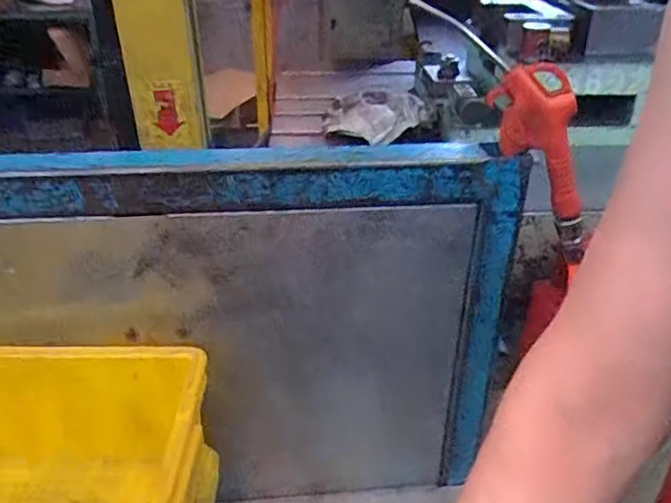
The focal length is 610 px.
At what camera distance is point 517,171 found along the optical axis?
1.673 feet

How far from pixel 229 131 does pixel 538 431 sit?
1.98 metres

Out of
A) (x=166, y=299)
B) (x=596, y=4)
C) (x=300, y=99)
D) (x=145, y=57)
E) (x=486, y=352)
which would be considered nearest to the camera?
(x=166, y=299)

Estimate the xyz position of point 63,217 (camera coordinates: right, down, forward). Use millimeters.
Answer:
(-216, -27, 481)

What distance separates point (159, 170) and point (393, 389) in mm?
326

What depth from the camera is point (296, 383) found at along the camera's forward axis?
610 millimetres

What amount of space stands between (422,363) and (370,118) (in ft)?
1.65

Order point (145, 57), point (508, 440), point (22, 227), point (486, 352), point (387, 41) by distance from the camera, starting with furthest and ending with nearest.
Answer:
point (387, 41), point (145, 57), point (486, 352), point (22, 227), point (508, 440)

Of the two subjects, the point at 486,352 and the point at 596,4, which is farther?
the point at 596,4

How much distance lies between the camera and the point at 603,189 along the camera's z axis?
100.8 cm

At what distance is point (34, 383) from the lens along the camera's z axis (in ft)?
1.69

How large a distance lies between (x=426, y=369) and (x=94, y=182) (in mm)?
361

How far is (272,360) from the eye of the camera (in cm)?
58.8

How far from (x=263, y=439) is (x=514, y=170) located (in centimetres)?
37.0

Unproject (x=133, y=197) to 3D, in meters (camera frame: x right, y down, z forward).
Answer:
(-0.159, -0.043, 0.479)

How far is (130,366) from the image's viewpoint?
51.6 cm

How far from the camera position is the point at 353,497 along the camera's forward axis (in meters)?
0.69

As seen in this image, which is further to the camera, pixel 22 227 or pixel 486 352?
pixel 486 352

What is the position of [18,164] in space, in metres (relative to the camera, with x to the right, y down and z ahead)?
(-0.242, -0.067, 0.464)

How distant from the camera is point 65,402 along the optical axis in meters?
0.53

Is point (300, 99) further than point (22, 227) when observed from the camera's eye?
Yes

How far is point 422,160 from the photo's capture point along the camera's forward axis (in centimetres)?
49.9

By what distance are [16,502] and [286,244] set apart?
321mm
